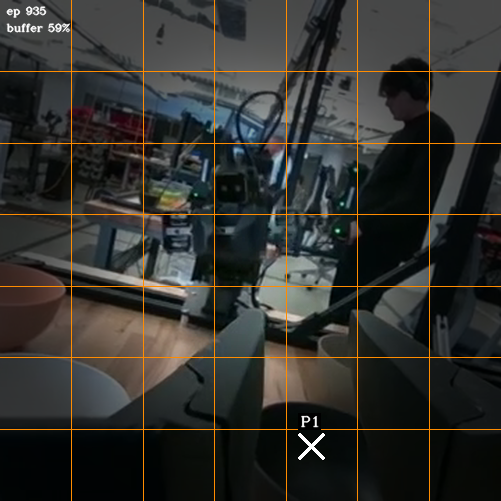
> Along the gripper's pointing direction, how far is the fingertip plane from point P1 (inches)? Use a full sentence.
Measured along the approach axis, the fingertips are short of point P1 by 9.5 inches.
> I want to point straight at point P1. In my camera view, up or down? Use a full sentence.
Per the wrist feed, pointing the jaws at point P1 needs a move down.
